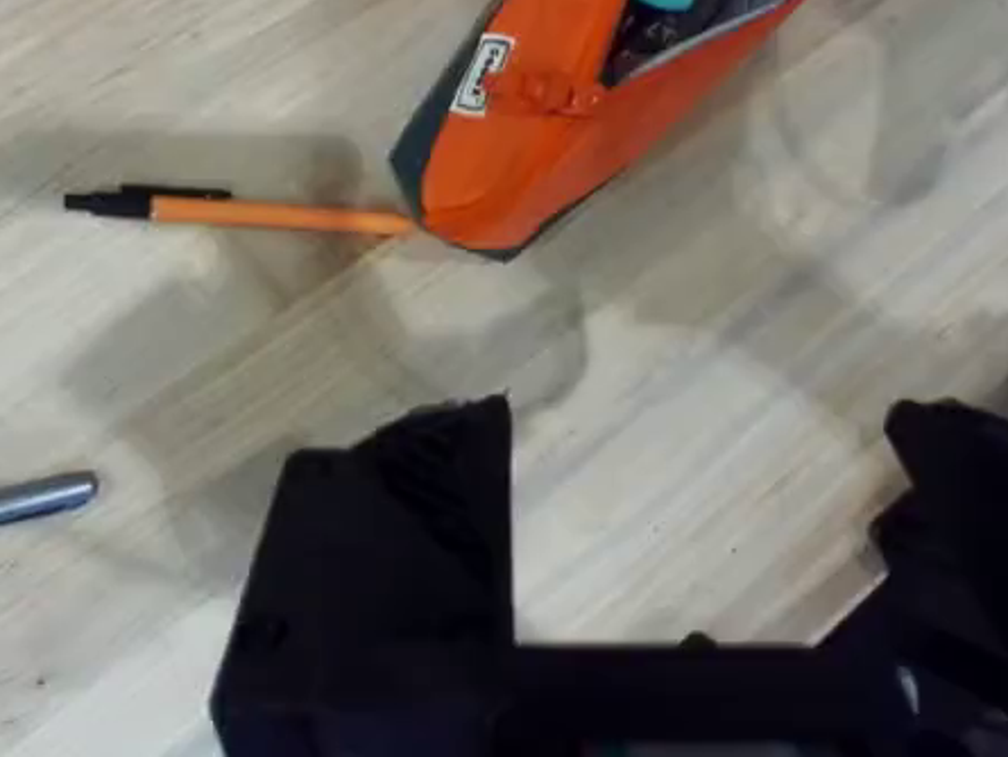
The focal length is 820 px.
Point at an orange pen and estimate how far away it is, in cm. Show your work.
Position in the image: (175, 205)
Edge pixels: (64, 198), (405, 219)
Size in the image = sqrt((405 - 64)**2 + (219 - 198)**2) = 342 px
True size ~ 14.2 cm
Depth = focal length * true size / size in the image = 820 * 14.2 / 342 = 34.0 cm
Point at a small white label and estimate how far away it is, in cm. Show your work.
Position in the image: (492, 53)
Edge pixels: (465, 114), (501, 34)
Size in the image = sqrt((501 - 465)**2 + (114 - 34)**2) = 88 px
True size ~ 3.9 cm
Depth = focal length * true size / size in the image = 820 * 3.9 / 88 = 36.3 cm
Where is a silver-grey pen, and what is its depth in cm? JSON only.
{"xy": [39, 497], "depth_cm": 34.3}
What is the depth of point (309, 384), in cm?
38.7
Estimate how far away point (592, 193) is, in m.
0.395
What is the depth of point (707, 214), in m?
0.456
